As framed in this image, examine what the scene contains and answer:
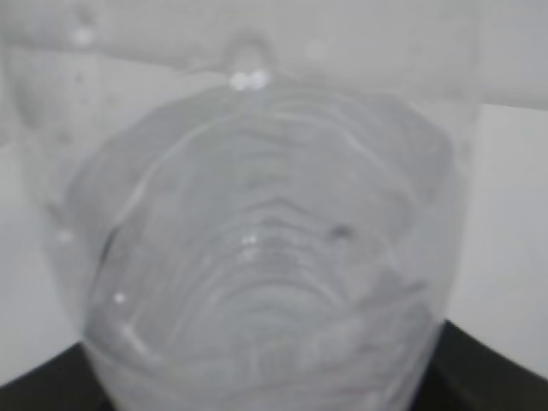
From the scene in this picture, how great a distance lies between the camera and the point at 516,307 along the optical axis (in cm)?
21.3

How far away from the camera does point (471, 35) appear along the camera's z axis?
1.159ft

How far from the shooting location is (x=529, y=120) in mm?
347

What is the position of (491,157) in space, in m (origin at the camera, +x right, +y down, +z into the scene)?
(0.158, -0.023, 0.312)

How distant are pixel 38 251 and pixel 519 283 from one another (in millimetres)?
286

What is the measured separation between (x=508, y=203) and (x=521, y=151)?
0.06 metres

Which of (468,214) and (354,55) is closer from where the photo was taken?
(468,214)

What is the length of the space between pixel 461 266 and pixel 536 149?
0.459 feet

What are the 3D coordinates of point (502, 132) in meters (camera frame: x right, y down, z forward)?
(0.180, -0.046, 0.337)

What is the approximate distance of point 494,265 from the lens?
235 mm

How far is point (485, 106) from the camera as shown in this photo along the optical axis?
37.0 cm

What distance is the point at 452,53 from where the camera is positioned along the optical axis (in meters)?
0.36

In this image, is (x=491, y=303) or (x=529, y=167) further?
(x=529, y=167)

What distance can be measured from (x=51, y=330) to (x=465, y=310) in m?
0.22

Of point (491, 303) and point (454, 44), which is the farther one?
point (454, 44)

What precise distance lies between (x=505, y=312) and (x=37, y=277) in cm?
26.3

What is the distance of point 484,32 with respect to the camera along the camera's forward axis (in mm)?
350

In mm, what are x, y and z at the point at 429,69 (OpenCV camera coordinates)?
(136, -106, 374)

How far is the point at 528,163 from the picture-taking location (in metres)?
0.30

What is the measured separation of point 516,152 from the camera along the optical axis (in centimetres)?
31.4

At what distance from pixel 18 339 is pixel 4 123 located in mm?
264
